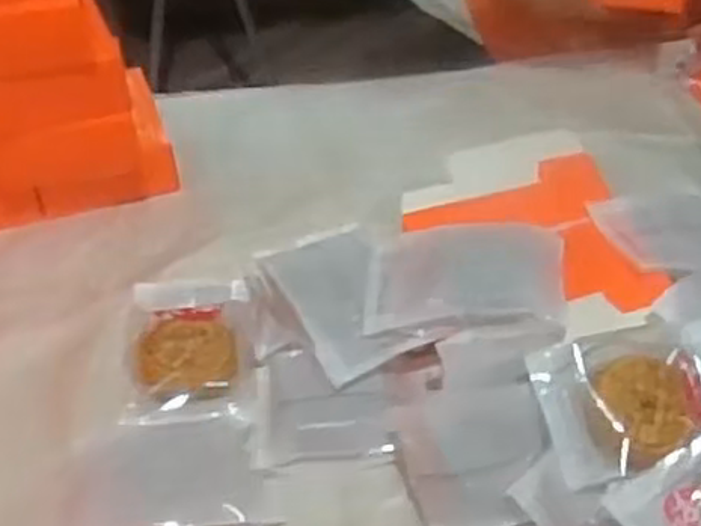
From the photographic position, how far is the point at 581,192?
2.515 ft

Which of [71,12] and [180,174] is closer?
[71,12]

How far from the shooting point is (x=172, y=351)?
2.318 ft

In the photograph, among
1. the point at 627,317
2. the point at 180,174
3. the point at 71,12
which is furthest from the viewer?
the point at 180,174

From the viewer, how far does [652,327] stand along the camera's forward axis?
24.91 inches

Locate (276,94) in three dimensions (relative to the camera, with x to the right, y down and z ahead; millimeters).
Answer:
(-73, -169, 1016)

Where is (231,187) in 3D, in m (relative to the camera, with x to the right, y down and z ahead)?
(-0.104, -0.066, 0.901)

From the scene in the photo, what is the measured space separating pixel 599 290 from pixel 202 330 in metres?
0.282

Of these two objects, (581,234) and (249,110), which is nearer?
(581,234)

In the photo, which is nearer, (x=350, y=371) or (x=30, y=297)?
(x=350, y=371)

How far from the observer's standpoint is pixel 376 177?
90.0 cm

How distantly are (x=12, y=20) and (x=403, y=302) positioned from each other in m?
0.341

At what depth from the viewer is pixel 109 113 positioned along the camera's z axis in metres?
0.811

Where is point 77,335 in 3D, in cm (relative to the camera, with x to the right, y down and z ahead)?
(-19.7, 5.3, 74.2)

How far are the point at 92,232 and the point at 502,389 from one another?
1.313 ft

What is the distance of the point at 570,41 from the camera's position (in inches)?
42.38

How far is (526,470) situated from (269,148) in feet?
1.498

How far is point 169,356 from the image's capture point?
70.4cm

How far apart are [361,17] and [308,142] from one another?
1.366 m

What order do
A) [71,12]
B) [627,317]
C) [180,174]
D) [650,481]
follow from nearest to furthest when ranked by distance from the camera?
[650,481], [627,317], [71,12], [180,174]

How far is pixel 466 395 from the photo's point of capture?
616mm

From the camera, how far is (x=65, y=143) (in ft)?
2.646

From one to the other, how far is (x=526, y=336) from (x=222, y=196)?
1.141ft
